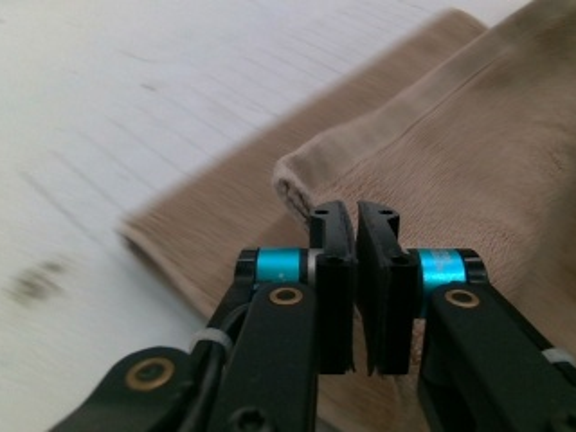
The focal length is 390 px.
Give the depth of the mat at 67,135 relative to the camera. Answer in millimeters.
~240 millimeters
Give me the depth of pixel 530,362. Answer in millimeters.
~53 millimeters
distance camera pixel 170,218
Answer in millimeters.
~205 millimeters
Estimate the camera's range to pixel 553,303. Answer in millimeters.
~172 millimeters
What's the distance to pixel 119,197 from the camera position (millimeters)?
~212 millimeters
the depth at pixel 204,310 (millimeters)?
~171 millimeters
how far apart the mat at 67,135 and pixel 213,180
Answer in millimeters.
~95 millimeters
